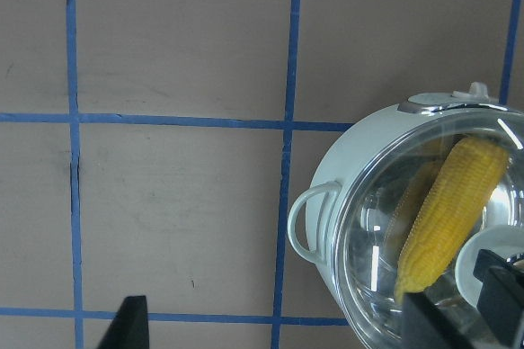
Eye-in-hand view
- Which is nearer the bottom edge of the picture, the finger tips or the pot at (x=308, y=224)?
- the finger tips
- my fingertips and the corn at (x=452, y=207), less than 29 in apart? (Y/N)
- Y
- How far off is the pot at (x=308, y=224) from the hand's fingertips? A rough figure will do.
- 10 in
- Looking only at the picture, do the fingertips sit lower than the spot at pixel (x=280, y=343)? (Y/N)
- N
